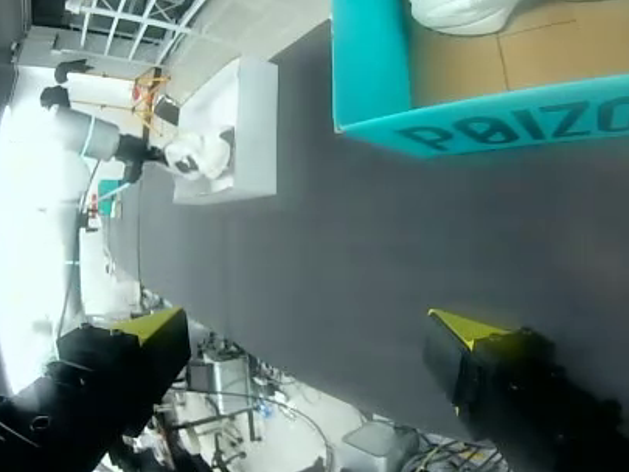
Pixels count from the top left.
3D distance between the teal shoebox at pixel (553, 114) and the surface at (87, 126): 82.0 cm.
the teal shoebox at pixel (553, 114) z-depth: 19.6 cm.
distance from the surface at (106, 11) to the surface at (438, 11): 416.6 cm.
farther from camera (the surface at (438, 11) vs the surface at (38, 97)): The surface at (38, 97).
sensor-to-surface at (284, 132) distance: 63.4 cm.
